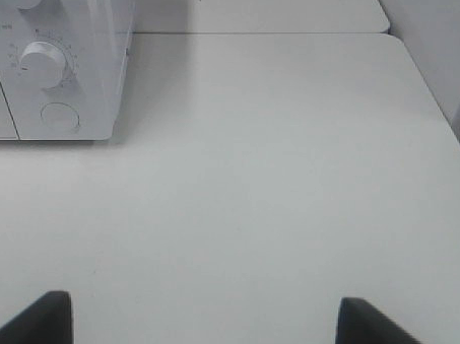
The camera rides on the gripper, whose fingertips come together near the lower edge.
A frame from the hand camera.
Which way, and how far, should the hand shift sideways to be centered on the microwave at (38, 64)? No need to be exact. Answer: left 5 inches
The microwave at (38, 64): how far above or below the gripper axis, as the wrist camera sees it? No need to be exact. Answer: up 1 inch
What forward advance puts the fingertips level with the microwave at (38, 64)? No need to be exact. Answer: 14 inches
